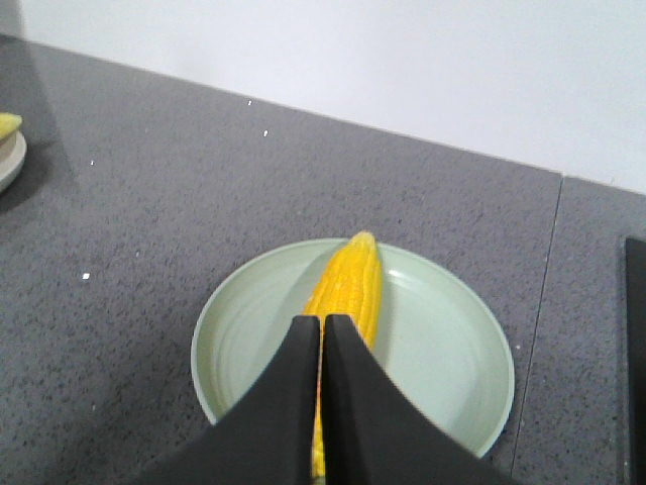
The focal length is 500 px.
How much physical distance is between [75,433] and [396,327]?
0.215 metres

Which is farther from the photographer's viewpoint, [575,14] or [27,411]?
[575,14]

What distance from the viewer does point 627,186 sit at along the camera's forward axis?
54.7cm

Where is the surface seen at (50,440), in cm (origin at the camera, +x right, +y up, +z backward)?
(-16.1, -12.5, -29.6)

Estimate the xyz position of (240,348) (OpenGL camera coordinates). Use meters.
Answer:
(-0.056, -0.081, -0.337)

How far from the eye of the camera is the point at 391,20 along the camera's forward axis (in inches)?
20.96

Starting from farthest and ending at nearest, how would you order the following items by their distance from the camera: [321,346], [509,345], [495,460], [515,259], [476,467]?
[515,259] → [509,345] → [495,460] → [321,346] → [476,467]

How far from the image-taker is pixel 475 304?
14.43 inches

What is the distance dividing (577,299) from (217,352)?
0.290 metres

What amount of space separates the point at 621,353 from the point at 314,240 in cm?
24.3

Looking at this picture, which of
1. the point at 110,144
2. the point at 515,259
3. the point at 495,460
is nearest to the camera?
the point at 495,460

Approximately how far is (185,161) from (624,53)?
0.444 m

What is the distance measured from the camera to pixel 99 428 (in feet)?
0.993

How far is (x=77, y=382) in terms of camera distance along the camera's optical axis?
1.073 ft

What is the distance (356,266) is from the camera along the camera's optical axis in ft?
1.158

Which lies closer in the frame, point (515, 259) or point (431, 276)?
point (431, 276)

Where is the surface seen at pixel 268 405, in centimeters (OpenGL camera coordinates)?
(-0.9, -2.8, -7.8)

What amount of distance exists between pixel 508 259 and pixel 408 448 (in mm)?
409

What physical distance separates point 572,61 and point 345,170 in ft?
0.804

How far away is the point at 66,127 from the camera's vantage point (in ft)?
1.945

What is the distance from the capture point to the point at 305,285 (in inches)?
15.19

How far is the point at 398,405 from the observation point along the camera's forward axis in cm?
8.0

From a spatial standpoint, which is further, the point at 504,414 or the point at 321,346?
the point at 504,414
